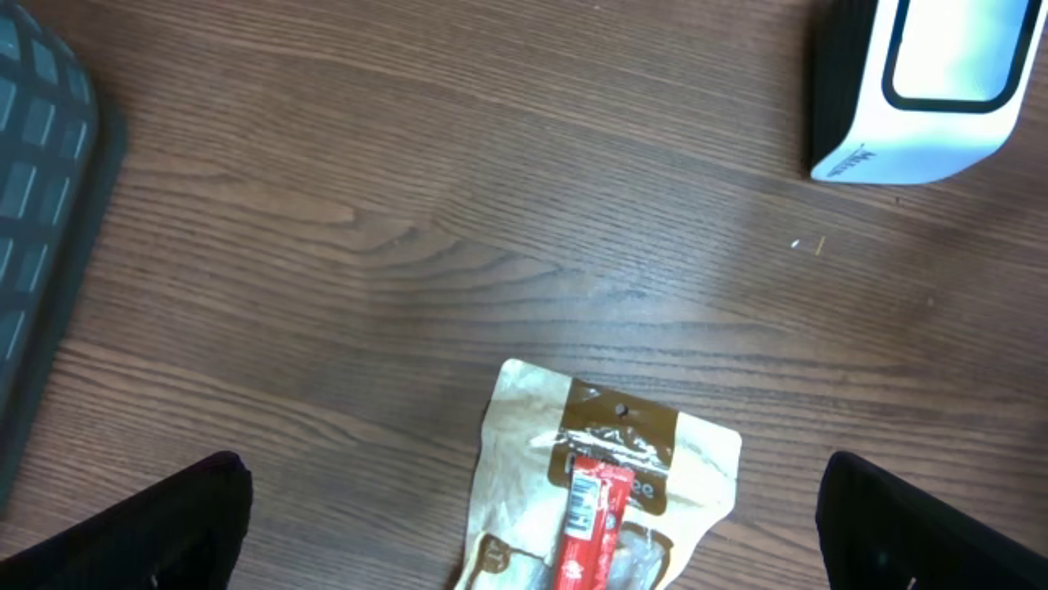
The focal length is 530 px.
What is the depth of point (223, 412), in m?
0.326
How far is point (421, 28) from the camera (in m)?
0.338
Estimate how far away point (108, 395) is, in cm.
32.6
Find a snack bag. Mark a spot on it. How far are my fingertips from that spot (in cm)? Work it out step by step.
Where the fingertips would meet: pixel (522, 485), depth ≈ 9.5 cm
Snack bag: pixel (559, 418), depth ≈ 31.8 cm
Forward = object depth − fingertip depth = 31.8 − 9.5 = 22.3 cm
Right of the fingertips ≈ 2.0 cm
Down from the fingertips ≈ 3.9 cm
Straight-line distance = √(forward² + right² + down²) = √(22.3² + 2.0² + 3.9²) = 22.7 cm
